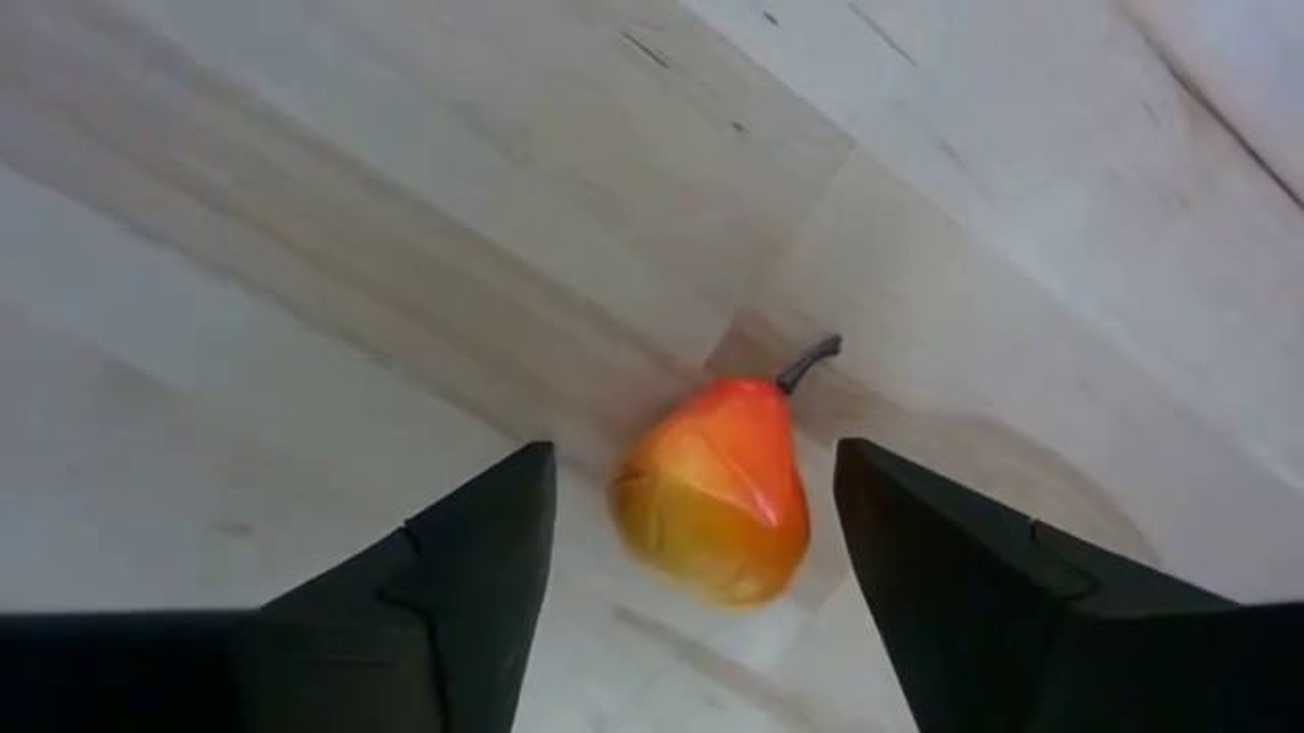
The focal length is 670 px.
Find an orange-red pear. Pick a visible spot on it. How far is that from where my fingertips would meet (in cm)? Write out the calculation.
Where the fingertips would meet: at (714, 476), depth ≈ 10.9 cm
Orange-red pear: at (712, 489), depth ≈ 9.0 cm
Forward = object depth - fingertip depth = 9.0 - 10.9 = -1.9 cm
Right of the fingertips ≈ -0.2 cm
Down from the fingertips ≈ -0.1 cm
Distance = sqrt(forward^2 + right^2 + down^2) = sqrt((-1.9)^2 + (-0.2)^2 + (-0.1)^2) = 1.9 cm
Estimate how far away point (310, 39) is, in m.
0.091
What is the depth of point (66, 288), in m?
0.095
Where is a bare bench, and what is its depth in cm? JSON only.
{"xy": [306, 243], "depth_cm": 9.8}
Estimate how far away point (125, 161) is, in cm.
9.2
